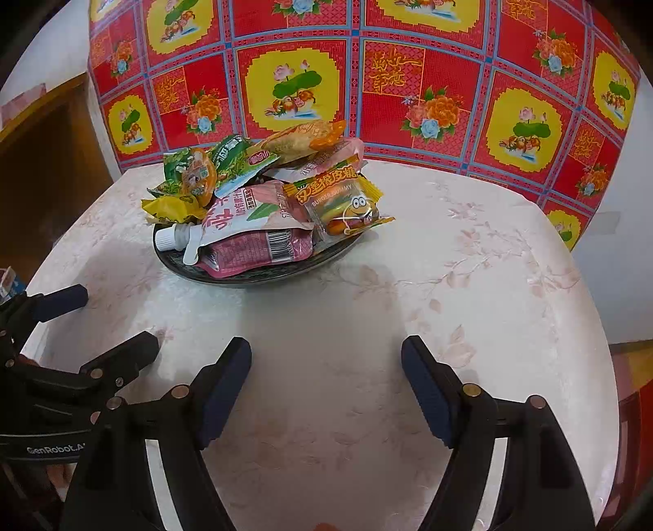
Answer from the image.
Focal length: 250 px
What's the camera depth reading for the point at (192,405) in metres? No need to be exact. That's 0.07 m.
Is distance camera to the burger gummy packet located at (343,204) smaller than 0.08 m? No.
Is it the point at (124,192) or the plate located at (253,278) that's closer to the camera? The plate located at (253,278), by the look of it.
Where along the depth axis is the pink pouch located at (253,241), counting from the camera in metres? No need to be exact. Maybe 0.12 m.
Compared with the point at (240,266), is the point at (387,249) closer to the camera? No.
